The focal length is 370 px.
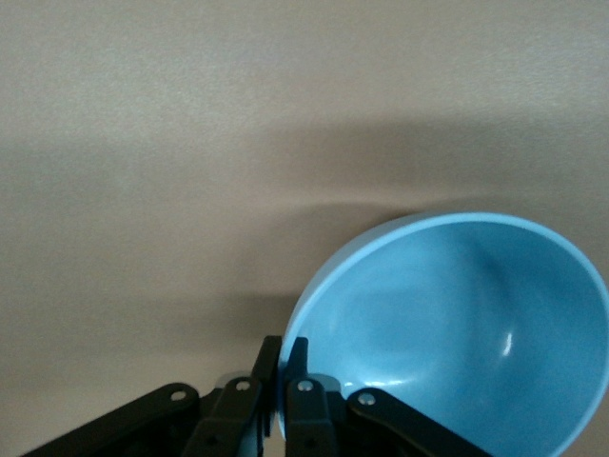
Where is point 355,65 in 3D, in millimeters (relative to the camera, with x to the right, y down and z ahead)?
(21, -74, 163)

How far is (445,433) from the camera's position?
9.5cm

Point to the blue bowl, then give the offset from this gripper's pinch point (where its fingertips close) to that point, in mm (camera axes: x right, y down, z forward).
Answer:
[458, 323], offset (85, -18, 17)

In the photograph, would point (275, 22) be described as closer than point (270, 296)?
Yes

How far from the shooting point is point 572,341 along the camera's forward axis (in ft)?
0.484

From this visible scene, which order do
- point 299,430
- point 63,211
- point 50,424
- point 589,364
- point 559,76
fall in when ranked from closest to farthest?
point 299,430 < point 589,364 < point 559,76 < point 63,211 < point 50,424

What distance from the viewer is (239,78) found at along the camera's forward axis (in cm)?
16.5

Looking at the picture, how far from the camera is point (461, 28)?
157 millimetres

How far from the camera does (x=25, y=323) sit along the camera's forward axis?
0.202 metres

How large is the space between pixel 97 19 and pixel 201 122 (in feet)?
0.198

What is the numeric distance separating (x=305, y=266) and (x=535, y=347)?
0.110m

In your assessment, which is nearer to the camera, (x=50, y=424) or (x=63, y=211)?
(x=63, y=211)

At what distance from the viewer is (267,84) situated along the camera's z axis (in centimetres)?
16.5

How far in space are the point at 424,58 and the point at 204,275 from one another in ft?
0.485

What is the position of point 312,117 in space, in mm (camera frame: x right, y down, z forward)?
(2, -53, 169)

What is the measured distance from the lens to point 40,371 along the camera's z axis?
21.1 centimetres

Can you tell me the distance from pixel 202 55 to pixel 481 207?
0.485 feet

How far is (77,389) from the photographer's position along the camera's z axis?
0.702 feet
